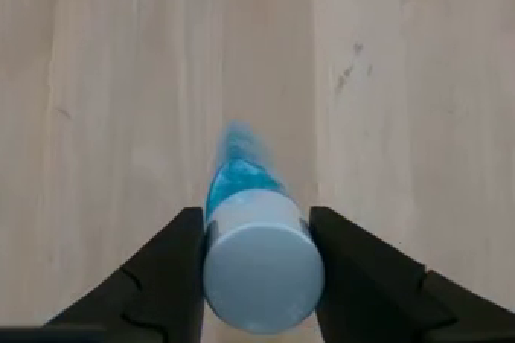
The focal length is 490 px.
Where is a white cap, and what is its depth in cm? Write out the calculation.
Position in the image: (262, 261)
Endpoints: (262, 189), (262, 333)
Size in the image = 333 − 189 = 144 px
Physical size ≈ 2.7 cm
Depth = focal length × physical size / size in the image = 490 × 2.7 / 144 = 9.2 cm
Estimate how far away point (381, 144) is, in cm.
24.1
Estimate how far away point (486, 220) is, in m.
0.230
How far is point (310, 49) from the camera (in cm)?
25.4
